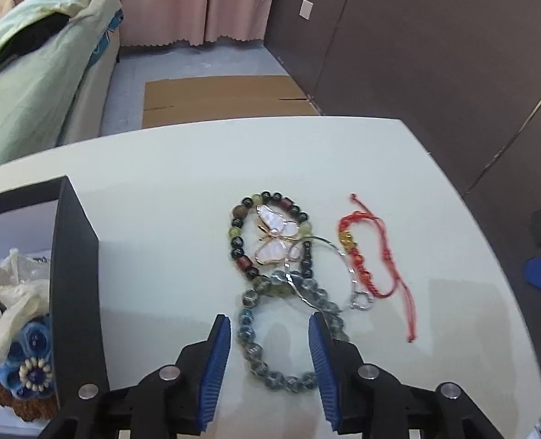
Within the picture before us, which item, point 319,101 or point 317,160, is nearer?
point 317,160

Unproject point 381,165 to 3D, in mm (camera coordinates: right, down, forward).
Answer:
(103, -52, 246)

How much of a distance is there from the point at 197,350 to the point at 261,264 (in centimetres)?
8.5

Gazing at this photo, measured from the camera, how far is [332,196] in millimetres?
211

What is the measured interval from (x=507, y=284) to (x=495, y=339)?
0.210ft

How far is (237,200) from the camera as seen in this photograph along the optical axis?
192 millimetres

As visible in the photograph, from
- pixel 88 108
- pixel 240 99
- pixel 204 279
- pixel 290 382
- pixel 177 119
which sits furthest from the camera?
pixel 240 99

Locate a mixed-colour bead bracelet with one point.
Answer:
[238,232]

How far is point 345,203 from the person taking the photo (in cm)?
20.9

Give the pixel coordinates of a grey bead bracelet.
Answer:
(271, 379)

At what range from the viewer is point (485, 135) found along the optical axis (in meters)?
0.47

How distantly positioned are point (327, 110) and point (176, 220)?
101.6 cm

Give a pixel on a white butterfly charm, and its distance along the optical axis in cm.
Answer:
(276,232), 17.9 cm

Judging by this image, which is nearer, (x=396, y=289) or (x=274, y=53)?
(x=396, y=289)

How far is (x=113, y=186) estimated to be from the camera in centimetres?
18.0

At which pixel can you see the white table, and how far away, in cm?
[161,218], 17.3 cm

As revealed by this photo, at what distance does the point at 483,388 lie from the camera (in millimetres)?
136

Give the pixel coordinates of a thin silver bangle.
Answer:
(346, 264)

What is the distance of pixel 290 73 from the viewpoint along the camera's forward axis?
1266 millimetres

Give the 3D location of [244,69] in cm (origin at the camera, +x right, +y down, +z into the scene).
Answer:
(-12.7, -75.5, 125.8)

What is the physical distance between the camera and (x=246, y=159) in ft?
0.71

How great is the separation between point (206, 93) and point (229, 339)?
1.15 m

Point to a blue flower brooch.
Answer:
[26,368]
